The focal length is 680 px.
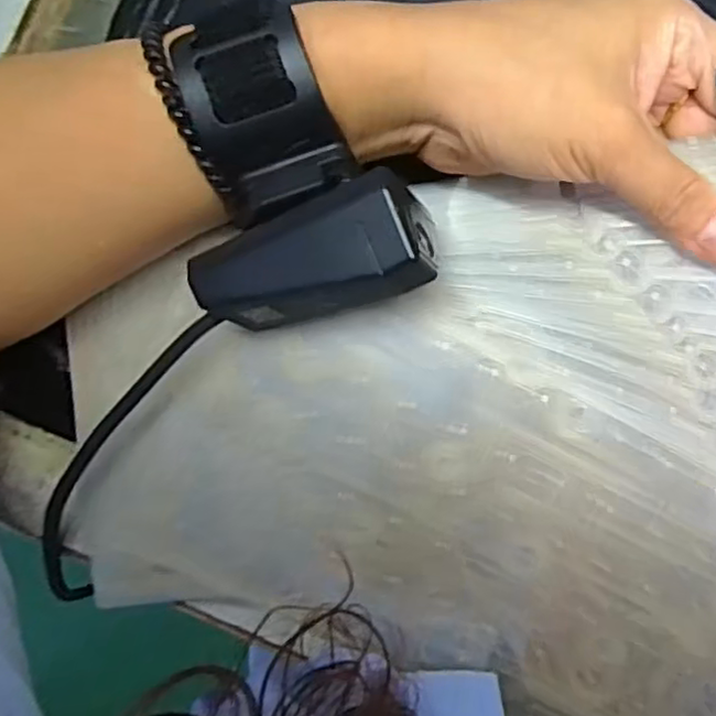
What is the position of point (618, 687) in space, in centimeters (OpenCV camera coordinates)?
(9.2, 11.4, 23.1)

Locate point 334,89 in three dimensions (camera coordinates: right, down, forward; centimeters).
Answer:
(-0.5, -7.6, 19.4)

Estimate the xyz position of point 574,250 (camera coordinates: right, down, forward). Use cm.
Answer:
(7.2, -3.6, 21.4)

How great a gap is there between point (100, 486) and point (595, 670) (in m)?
0.19

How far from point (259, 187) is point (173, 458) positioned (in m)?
0.11

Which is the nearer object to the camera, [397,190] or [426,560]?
[397,190]

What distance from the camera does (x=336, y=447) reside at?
245mm

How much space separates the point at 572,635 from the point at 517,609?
0.83 inches

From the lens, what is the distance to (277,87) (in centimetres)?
19.3

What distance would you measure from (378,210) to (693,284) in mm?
104

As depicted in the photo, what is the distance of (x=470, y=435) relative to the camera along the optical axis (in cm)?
23.4

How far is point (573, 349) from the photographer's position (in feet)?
0.72

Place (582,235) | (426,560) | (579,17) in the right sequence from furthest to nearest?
(426,560)
(582,235)
(579,17)

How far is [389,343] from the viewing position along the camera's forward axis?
0.24 meters

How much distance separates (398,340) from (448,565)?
7.9 centimetres

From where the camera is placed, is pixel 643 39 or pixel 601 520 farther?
pixel 601 520

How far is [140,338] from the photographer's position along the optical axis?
264 mm

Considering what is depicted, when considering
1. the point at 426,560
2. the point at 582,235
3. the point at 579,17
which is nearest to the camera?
the point at 579,17

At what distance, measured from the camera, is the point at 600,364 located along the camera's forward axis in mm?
218

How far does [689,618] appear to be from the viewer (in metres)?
0.22

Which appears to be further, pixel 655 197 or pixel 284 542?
pixel 284 542

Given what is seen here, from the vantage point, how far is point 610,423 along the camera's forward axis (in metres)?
0.22

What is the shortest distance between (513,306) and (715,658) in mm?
143
